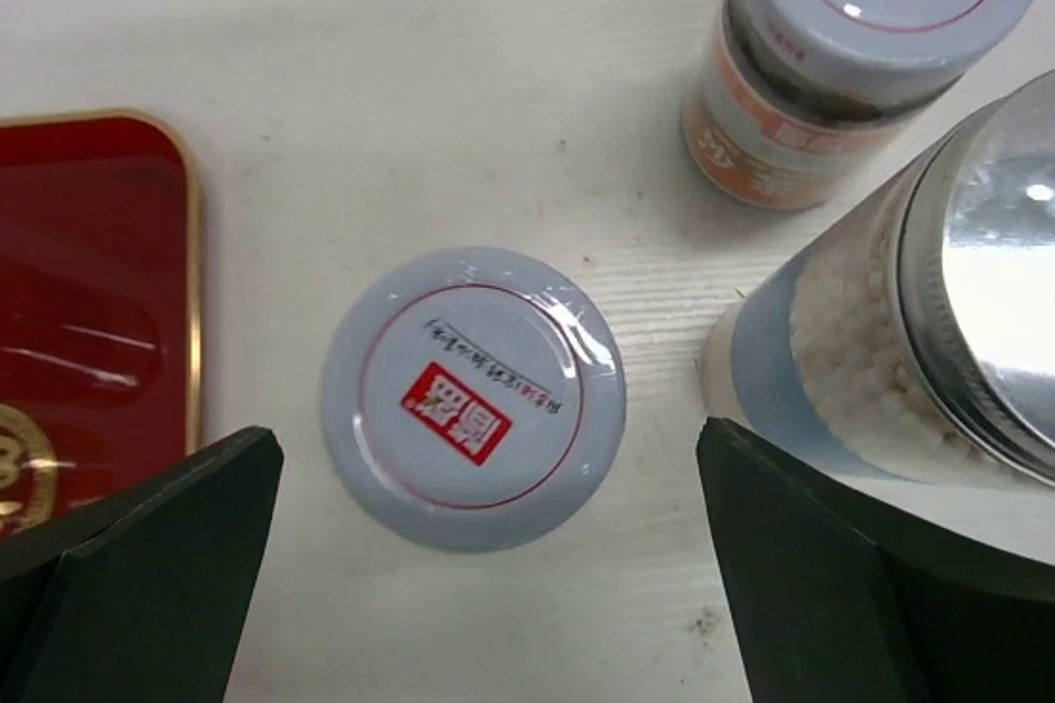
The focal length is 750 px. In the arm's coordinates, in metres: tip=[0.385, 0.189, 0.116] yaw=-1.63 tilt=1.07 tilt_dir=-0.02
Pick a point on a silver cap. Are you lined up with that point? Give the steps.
Silver cap: at (1010, 231)
Spot straight below the gripper: (486, 440)
Gap right in the picture ≈ 0.073 m
Gap up in the picture ≈ 0.020 m
Picture right, in the arm's axes = (cos(yaw), sin(yaw)) = (cos(-1.63), sin(-1.63)) = (-0.059, -0.998)
Picture up, in the arm's axes = (-sin(yaw), cos(yaw)) = (0.998, -0.059)
Move = gap right · picture right + gap up · picture up = 0.073 · (-0.059, -0.998) + 0.020 · (0.998, -0.059) = (0.016, -0.074) m
Target = tip + move = (0.385, 0.189) + (0.016, -0.074) = (0.401, 0.115) m
Distance to move = √(0.016² + (-0.074)²) = 0.076 m
Lined up (within 0.02 m)? 0.076 ≥ 0.02, so no
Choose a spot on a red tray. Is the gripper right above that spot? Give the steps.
Red tray: at (58, 389)
Spot straight below the gripper: (486, 440)
Gap right in the picture ≈ -0.155 m
Gap up in the picture ≈ 0.026 m
Picture right, in the arm's axes = (cos(yaw), sin(yaw)) = (cos(-1.63), sin(-1.63)) = (-0.059, -0.998)
Picture up, in the arm's axes = (-sin(yaw), cos(yaw)) = (0.998, -0.059)
Move = gap right · picture right + gap up · picture up = -0.155 · (-0.059, -0.998) + 0.026 · (0.998, -0.059) = (0.035, 0.153) m
Target = tip + move = (0.385, 0.189) + (0.035, 0.153) = (0.420, 0.342) m
Distance to move = √(0.035² + 0.153²) = 0.157 m
Lined up (within 0.02 m)? 0.157 ≥ 0.02, so no
